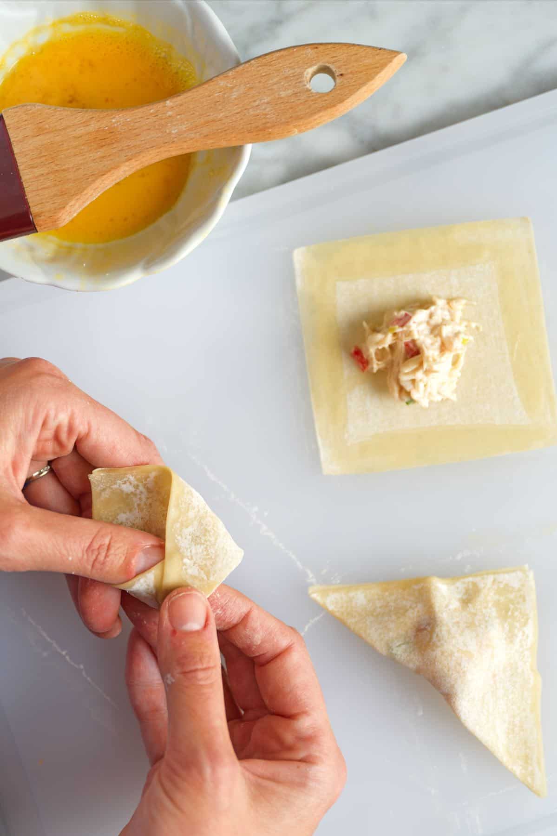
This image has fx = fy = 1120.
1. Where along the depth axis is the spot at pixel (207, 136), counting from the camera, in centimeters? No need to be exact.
approx. 34 cm
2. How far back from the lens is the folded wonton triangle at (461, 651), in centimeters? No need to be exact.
approx. 40 cm
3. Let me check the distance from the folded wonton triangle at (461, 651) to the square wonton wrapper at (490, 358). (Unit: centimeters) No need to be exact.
approx. 11 cm
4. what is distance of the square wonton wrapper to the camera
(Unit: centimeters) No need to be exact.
approx. 41 cm
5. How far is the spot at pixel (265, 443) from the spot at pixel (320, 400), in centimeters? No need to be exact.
approx. 3 cm
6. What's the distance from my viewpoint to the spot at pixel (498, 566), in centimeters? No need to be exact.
approx. 42 cm
